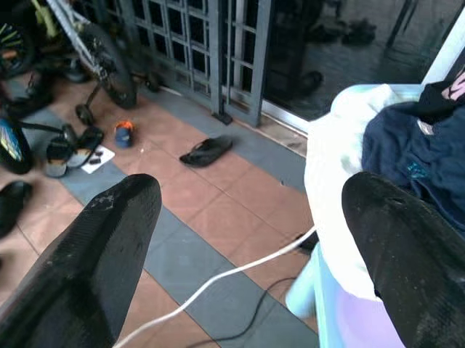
the lone sandal at (x=207, y=151) broader than 5.4 centimetres
Write 1 for yes and 0 for no.
1

whats closer to the camera the lone sandal at (x=207, y=151) or the white cloth at (x=330, y=203)
the white cloth

What's the depth of the bicycle at (x=86, y=51) in this frame (centimeters)? Roughly is fine.
approximately 124 centimetres

